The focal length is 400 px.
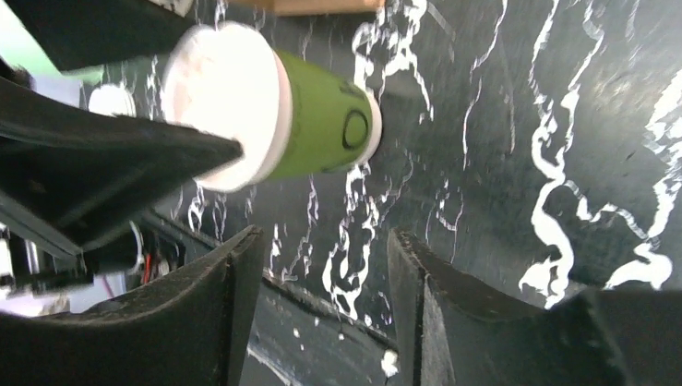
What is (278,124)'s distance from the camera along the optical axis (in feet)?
0.630

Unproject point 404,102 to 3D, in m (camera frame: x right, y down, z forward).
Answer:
(0.044, -0.062, 0.273)

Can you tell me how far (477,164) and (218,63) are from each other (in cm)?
15.9

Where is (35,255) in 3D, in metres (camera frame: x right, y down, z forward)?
(-0.310, 0.063, 0.405)

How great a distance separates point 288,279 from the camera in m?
0.354

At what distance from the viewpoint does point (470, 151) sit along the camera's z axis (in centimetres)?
24.5

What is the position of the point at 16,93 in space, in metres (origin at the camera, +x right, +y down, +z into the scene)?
(-0.095, -0.029, 0.116)

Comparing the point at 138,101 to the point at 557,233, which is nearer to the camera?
the point at 557,233

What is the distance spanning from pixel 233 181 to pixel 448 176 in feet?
0.438

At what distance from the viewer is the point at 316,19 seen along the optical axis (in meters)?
0.320

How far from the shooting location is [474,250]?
0.246 m

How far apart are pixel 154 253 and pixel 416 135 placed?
0.385m

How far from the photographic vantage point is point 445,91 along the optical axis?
254 millimetres

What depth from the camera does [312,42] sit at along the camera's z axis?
1.063ft

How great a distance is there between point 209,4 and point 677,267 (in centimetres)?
43.7

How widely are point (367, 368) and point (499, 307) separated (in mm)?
258

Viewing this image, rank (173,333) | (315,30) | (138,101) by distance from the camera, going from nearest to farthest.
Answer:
(173,333) → (315,30) → (138,101)

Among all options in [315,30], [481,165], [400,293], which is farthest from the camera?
[315,30]

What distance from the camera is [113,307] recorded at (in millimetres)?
73

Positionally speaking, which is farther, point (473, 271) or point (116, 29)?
point (473, 271)

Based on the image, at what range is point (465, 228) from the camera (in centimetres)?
24.9

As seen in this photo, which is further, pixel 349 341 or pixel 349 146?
pixel 349 341
